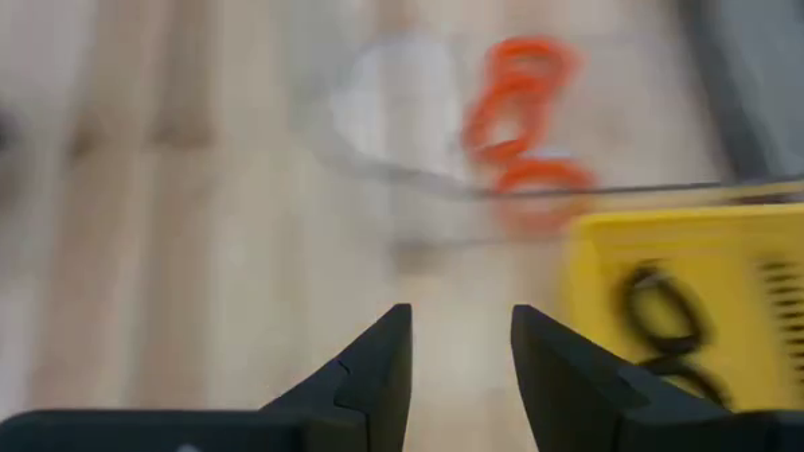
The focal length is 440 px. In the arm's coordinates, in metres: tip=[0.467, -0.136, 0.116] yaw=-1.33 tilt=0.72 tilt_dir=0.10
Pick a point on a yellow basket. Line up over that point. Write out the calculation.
Yellow basket: pixel (756, 260)
Where the gripper would land: (413, 363)
Gap right in the image: about 0.195 m
Gap up in the image: about 0.056 m
Image right, in the arm's axes = (cos(yaw), sin(yaw)) = (cos(-1.33), sin(-1.33)) = (0.238, -0.971)
Image up, in the arm's axes = (-sin(yaw), cos(yaw)) = (0.971, 0.238)
Move = gap right * image right + gap up * image up = 0.195 * (0.238, -0.971) + 0.056 * (0.971, 0.238) = (0.101, -0.176) m
Goal = tip + move = (0.467, -0.136) + (0.101, -0.176) = (0.568, -0.312) m
Distance to move = sqrt(0.101^2 + (-0.176)^2) = 0.203 m
Lined up before moving (within 0.02 m)? 0.203 >= 0.02, so no
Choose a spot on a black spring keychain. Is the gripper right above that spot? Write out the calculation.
Black spring keychain: pixel (648, 280)
Where the gripper would land: (413, 363)
Gap right in the image: about 0.128 m
Gap up in the image: about 0.044 m
Image right, in the arm's axes = (cos(yaw), sin(yaw)) = (cos(-1.33), sin(-1.33)) = (0.238, -0.971)
Image up, in the arm's axes = (-sin(yaw), cos(yaw)) = (0.971, 0.238)
Move = gap right * image right + gap up * image up = 0.128 * (0.238, -0.971) + 0.044 * (0.971, 0.238) = (0.073, -0.114) m
Goal = tip + move = (0.467, -0.136) + (0.073, -0.114) = (0.540, -0.250) m
Distance to move = sqrt(0.073^2 + (-0.114)^2) = 0.135 m
Lined up (within 0.02 m)? 0.135 >= 0.02, so no
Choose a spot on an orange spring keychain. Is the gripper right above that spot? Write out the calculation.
Orange spring keychain: pixel (534, 65)
Where the gripper would land: (413, 363)
Gap right in the image: about 0.078 m
Gap up in the image: about 0.187 m
Image right, in the arm's axes = (cos(yaw), sin(yaw)) = (cos(-1.33), sin(-1.33)) = (0.238, -0.971)
Image up, in the arm's axes = (-sin(yaw), cos(yaw)) = (0.971, 0.238)
Move = gap right * image right + gap up * image up = 0.078 * (0.238, -0.971) + 0.187 * (0.971, 0.238) = (0.200, -0.031) m
Goal = tip + move = (0.467, -0.136) + (0.200, -0.031) = (0.667, -0.167) m
Distance to move = sqrt(0.200^2 + (-0.031)^2) = 0.202 m
Lined up (within 0.02 m)? 0.202 >= 0.02, so no
